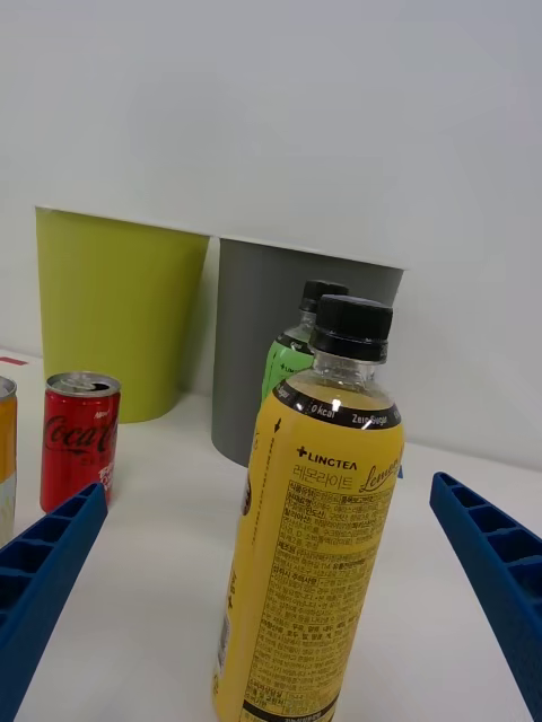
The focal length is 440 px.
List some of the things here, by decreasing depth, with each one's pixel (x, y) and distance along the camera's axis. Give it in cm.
1. yellow-green bin: [116, 298], 46.0 cm
2. gray bin: [260, 287], 40.7 cm
3. red soda can: [80, 408], 31.0 cm
4. green bottle: [290, 353], 29.0 cm
5. yellow bottle: [324, 465], 16.2 cm

